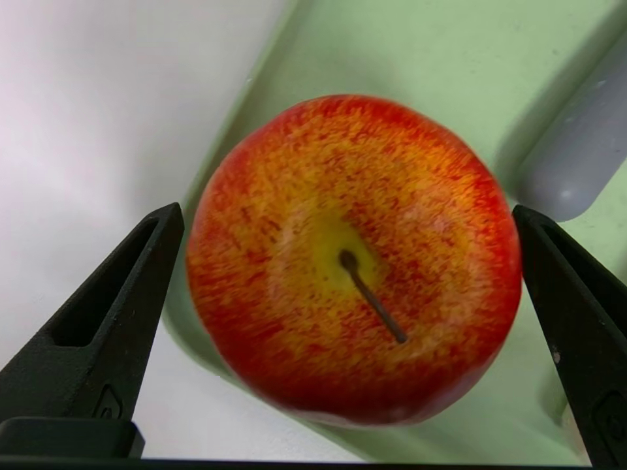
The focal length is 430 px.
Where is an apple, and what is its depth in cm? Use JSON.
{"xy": [353, 260], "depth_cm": 8.8}
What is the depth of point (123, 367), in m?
0.082
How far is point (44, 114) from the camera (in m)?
0.157
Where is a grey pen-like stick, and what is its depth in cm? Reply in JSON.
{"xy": [610, 111], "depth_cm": 12.1}
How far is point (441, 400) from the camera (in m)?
0.086
